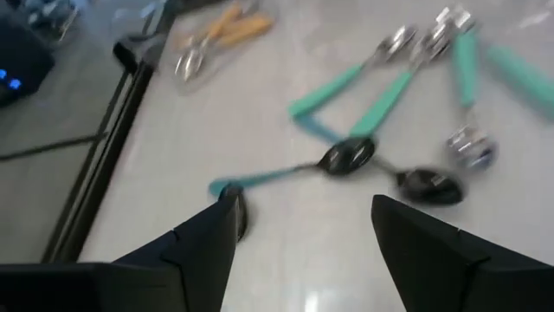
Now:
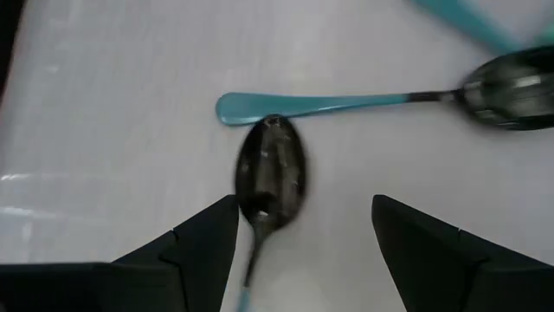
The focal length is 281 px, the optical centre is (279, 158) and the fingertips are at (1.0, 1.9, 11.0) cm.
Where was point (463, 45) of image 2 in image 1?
[321, 141]
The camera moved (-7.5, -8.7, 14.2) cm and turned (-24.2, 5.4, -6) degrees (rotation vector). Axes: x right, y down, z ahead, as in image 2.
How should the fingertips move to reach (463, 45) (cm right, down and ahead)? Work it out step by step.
Match in image 1: (321, 141)
Lens distortion: small
Without the rotation = (321, 141) rotated by (24.2, -5.4, 6) degrees = (306, 16)
Disparity in x = 306 - 463 = -157 px
Pixels from centre = 306 - 279 = 27 px
Depth = (focal length * move right - pixels from centre * move ahead) / disparity = (281 * (-7.5) - 27 * 14.2) / (-157) = (-2107.5 - 383.4) / (-157) = -2490.9 / (-157) = 15.9 cm
Right of the camera = (x - centre x) * depth / focal length = (463 - 279) * 15.9 / 281 = 10.4 cm
Down from the camera = (y - centre y) * depth / focal length = (45 - 158) * 15.9 / 281 = -6.4 cm
From the fingertips = (right, down, depth) - fingertips = (10.4, -6.4, 15.9) - (1.0, 1.9, 11.0) = (9.4, -8.3, 4.9) cm
Between the fingers? no
